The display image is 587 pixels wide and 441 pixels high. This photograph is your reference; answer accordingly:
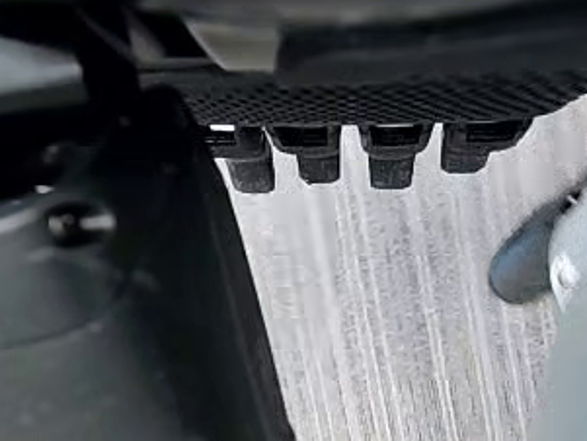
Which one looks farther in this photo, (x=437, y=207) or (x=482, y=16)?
(x=437, y=207)

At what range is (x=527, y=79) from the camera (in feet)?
0.228

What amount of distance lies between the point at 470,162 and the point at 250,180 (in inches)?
2.06

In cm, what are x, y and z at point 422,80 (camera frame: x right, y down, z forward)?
(1.6, -1.7, 7.7)

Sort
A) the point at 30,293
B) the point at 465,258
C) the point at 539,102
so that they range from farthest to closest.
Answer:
the point at 465,258, the point at 539,102, the point at 30,293

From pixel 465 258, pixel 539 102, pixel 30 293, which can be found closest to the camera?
pixel 30 293

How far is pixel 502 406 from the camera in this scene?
61.6 centimetres

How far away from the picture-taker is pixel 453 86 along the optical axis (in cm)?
8.3

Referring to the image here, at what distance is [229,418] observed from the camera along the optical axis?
0.059m

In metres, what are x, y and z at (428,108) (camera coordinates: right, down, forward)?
(0.021, -0.017, 0.094)

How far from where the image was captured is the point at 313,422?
0.697 metres

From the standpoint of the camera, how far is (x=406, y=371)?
2.143 feet

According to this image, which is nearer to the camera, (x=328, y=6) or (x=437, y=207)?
(x=328, y=6)

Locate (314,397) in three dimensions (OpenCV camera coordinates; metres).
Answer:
(0.024, 0.212, 0.695)

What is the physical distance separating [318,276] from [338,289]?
1.10 inches

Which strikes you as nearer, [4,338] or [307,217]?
[4,338]

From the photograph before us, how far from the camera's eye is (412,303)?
2.127 feet

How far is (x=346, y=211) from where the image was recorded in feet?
2.204

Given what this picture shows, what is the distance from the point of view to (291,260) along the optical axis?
0.699m

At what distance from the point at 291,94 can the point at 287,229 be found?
2.022ft

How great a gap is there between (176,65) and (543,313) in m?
0.607

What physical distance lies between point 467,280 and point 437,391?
0.131 metres
